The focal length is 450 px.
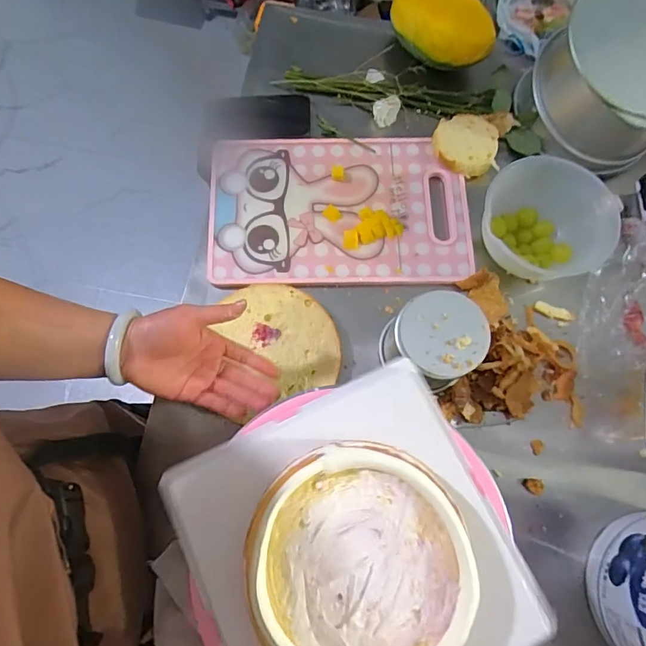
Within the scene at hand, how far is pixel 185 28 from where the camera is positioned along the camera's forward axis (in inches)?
68.19

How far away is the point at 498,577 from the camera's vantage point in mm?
406

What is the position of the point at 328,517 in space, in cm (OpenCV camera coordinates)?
(0.5, 16.3, 37.9)

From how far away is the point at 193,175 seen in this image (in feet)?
4.22

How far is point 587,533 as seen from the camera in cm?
58.0

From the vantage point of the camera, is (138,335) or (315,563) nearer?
(315,563)

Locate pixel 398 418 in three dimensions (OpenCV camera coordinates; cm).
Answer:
(7.4, 9.4, 44.8)

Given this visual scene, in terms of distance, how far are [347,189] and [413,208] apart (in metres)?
0.10

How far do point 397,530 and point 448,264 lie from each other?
1.193 ft

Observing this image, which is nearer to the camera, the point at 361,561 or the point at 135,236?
the point at 361,561

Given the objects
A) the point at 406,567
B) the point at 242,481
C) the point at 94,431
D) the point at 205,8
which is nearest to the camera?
the point at 406,567

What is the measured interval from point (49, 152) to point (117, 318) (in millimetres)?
1394

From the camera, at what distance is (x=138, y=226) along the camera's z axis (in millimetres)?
1377

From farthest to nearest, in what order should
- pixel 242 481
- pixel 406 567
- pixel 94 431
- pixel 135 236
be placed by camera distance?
pixel 135 236 > pixel 94 431 > pixel 242 481 > pixel 406 567

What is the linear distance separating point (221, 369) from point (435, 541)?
261 millimetres

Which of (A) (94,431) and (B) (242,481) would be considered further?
(A) (94,431)

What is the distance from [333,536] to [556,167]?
1.663 feet

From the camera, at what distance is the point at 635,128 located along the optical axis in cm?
60.1

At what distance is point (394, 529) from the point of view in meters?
0.38

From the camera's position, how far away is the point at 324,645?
1.159ft

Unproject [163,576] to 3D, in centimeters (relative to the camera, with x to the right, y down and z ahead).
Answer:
(-17.9, 28.4, 50.3)

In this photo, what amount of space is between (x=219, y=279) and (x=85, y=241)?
3.338 ft

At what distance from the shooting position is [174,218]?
4.331 feet
